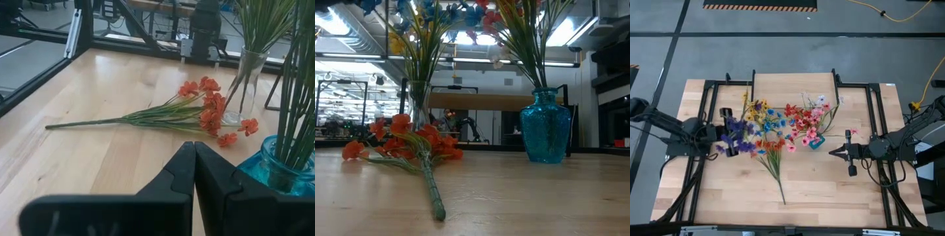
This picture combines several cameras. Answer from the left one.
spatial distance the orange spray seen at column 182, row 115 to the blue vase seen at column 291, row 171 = 24.8 cm
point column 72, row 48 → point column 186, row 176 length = 61.2 cm
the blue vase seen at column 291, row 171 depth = 14.2 cm
